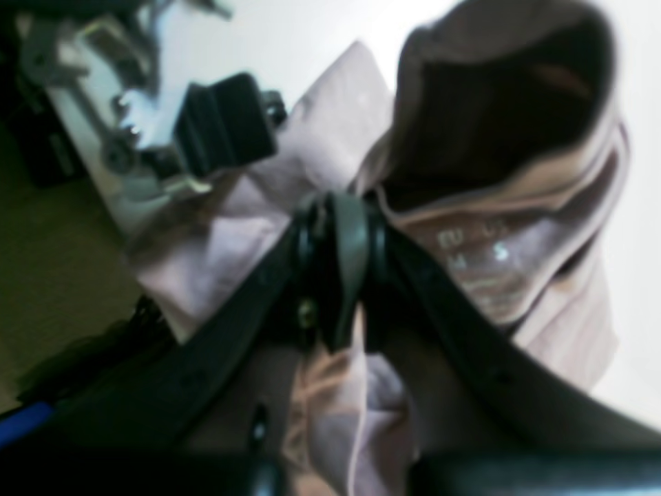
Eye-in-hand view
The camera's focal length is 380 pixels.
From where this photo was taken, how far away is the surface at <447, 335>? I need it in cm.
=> About 6.5 cm
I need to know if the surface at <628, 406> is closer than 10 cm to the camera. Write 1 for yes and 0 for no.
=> 0
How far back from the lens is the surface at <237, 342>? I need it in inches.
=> About 2.6 in
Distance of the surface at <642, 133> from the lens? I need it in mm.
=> About 256 mm
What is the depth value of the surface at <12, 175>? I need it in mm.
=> About 893 mm
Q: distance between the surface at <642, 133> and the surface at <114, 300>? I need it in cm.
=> About 101.5 cm
